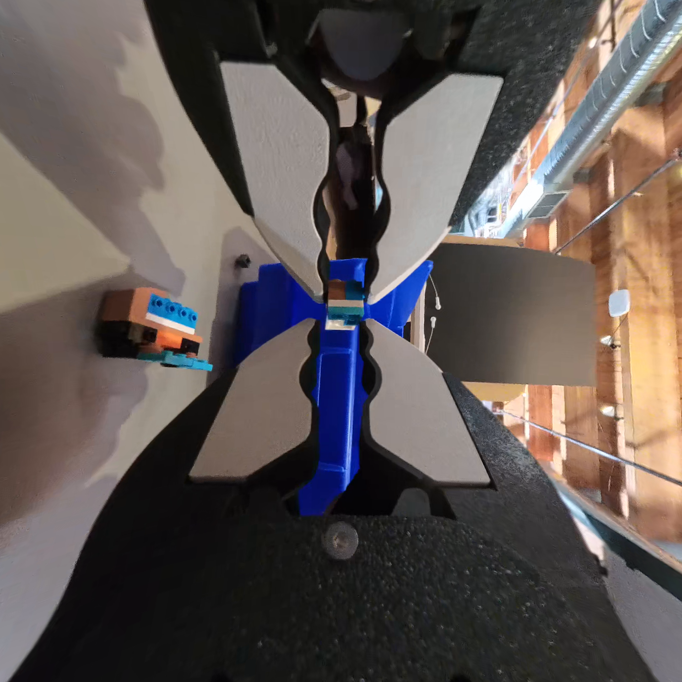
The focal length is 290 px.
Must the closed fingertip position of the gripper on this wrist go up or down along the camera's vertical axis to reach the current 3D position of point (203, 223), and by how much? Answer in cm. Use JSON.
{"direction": "up", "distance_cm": 7.1}

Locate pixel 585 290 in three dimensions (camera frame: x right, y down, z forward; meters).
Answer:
(0.557, -0.115, 0.652)

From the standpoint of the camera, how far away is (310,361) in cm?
10.0

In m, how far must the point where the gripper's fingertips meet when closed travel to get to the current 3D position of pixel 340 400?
0.07

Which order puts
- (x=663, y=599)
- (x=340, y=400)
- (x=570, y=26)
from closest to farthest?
1. (x=570, y=26)
2. (x=340, y=400)
3. (x=663, y=599)

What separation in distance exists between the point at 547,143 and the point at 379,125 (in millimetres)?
6532

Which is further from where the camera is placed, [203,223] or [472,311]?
[472,311]

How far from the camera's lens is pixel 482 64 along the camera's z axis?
65 mm

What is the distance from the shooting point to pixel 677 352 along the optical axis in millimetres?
2716

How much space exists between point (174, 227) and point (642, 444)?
4.04 meters

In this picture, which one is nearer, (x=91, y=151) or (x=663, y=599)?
(x=91, y=151)

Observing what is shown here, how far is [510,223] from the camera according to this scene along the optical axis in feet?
16.35

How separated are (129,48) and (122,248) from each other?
99mm

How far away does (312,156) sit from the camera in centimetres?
8.3

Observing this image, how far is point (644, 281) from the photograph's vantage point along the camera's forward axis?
2846mm

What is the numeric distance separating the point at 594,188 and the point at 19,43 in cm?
583.7

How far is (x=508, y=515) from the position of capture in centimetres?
5.8

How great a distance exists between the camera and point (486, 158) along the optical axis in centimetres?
8.1

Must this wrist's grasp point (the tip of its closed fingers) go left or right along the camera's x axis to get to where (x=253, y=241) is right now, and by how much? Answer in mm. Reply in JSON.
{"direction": "left", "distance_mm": 78}

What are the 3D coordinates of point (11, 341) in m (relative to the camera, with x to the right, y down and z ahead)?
(-0.118, 0.000, 0.102)

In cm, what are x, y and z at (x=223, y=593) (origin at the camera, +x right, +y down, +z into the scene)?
(-1.8, 3.8, 4.3)

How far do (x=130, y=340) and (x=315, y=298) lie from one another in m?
0.09

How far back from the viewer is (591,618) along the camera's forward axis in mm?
45

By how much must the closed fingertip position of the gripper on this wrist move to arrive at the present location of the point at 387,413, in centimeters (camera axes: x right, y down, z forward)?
(1.3, 2.9, -6.4)

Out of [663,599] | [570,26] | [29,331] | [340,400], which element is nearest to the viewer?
[570,26]

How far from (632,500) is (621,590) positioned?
3357 mm

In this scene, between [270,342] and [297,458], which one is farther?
[270,342]
